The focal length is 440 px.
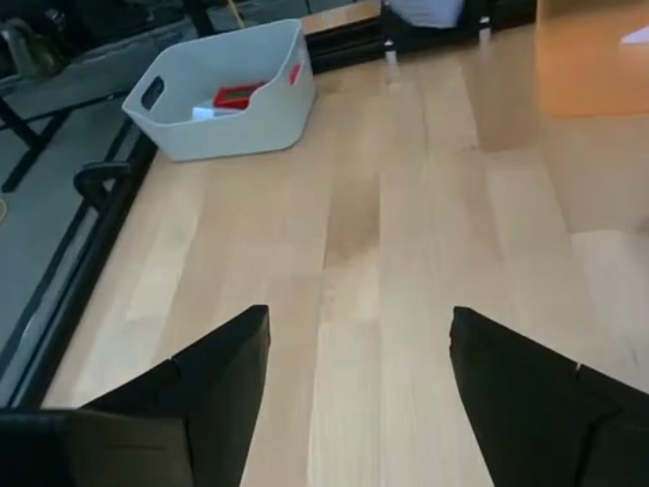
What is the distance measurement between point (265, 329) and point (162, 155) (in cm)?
51.1

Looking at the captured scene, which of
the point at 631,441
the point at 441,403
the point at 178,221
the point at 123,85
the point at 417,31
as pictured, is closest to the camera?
the point at 631,441

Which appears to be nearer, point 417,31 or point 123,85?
point 417,31

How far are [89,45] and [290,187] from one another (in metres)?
3.571

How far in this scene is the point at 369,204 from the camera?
15.70 inches

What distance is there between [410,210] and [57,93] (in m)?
3.584

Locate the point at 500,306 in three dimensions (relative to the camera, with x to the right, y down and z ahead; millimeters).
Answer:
(120, 44, 304)

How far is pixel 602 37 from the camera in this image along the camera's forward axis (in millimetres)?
449

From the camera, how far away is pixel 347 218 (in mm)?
396

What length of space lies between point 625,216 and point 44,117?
349.9cm

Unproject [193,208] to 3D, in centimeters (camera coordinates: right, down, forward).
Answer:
(-14.0, -3.7, 46.8)

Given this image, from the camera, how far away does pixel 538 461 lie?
0.071 meters

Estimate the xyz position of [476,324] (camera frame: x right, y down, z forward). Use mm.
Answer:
(32, 17, 93)

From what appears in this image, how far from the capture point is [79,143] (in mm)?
2557

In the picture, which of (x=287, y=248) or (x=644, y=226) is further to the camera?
(x=287, y=248)

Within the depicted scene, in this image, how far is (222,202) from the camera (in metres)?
0.462

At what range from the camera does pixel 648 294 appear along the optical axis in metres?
0.281

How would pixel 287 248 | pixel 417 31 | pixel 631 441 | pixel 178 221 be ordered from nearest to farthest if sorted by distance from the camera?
1. pixel 631 441
2. pixel 287 248
3. pixel 178 221
4. pixel 417 31

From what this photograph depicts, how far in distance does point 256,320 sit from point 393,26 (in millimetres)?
526

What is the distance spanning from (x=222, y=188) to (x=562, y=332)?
1.137 ft

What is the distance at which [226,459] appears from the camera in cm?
7.4

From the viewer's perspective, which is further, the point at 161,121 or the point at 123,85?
the point at 123,85

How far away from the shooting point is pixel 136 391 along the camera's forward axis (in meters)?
0.063
